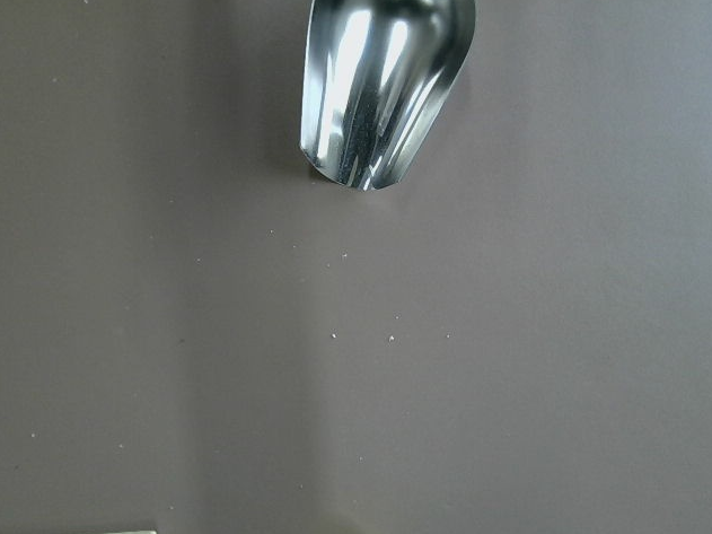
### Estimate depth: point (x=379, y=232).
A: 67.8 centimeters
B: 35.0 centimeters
B

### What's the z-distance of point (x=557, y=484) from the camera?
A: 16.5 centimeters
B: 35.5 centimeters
B

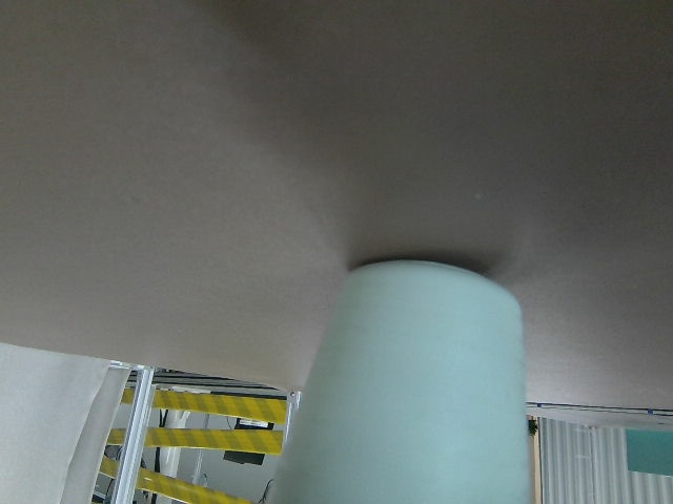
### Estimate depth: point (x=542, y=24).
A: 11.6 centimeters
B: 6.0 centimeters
B

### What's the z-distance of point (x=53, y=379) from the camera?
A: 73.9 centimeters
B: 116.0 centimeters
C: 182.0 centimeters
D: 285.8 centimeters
B

